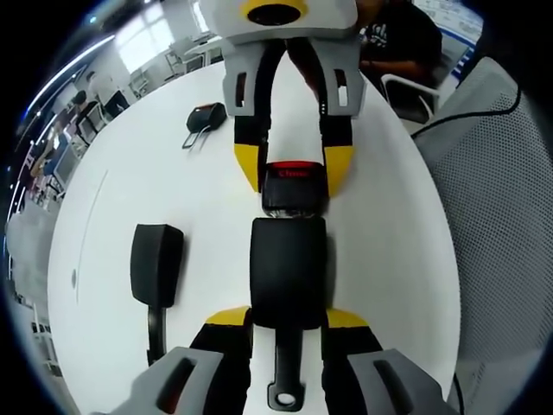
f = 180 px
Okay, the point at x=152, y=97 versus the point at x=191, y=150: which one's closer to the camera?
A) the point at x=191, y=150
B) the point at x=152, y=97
A
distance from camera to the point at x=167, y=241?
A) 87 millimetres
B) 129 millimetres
B
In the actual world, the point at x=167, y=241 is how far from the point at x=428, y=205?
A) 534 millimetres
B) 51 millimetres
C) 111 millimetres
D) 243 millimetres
D
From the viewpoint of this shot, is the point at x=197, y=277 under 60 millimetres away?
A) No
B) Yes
A
